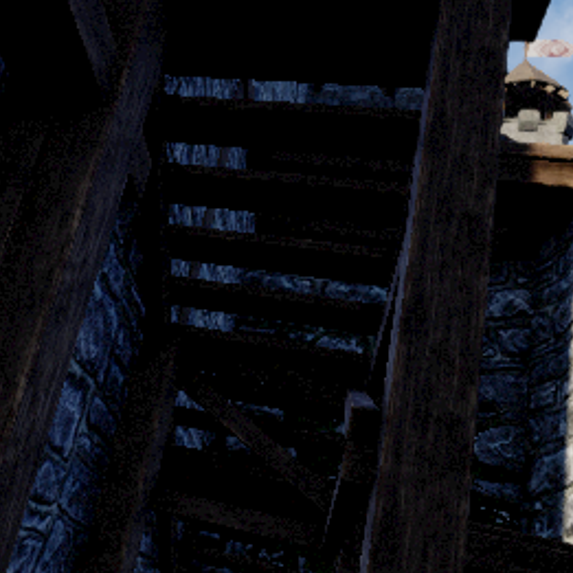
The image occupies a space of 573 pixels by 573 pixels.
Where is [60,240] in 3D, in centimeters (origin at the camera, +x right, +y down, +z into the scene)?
(-85, -17, 251)

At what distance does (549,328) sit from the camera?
8192 mm

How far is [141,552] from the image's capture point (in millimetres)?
5569

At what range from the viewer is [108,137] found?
275 centimetres

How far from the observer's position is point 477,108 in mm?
2723

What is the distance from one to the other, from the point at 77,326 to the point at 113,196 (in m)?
0.59

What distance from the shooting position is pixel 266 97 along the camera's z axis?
32.4ft

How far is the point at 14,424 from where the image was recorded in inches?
87.6

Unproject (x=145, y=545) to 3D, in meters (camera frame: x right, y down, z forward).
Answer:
(-1.20, 2.17, 5.69)

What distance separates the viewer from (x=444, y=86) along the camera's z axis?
9.09 ft

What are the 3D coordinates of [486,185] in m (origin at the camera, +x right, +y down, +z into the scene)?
(0.62, -0.33, 2.58)

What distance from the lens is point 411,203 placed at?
2795mm

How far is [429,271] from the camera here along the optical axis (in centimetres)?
244
